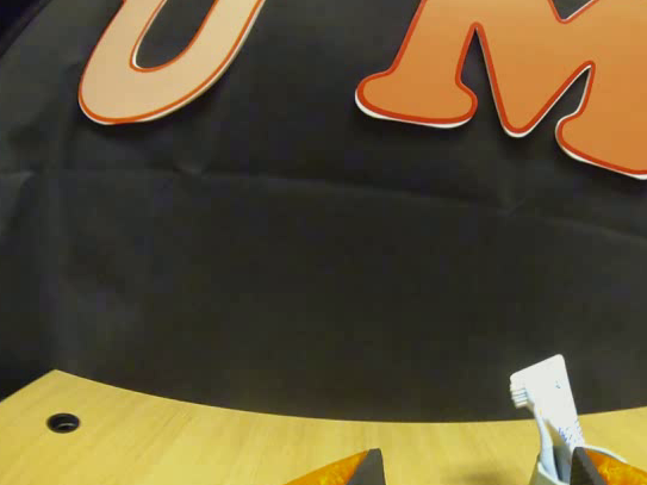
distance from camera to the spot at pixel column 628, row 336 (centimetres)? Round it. 38 centimetres
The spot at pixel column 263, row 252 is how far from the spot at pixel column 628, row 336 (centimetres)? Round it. 50 centimetres
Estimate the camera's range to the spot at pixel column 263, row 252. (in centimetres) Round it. 43 centimetres
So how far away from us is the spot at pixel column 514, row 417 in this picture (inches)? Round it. 17 inches
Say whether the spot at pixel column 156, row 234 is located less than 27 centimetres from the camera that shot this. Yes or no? no
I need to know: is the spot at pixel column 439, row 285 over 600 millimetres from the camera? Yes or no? no
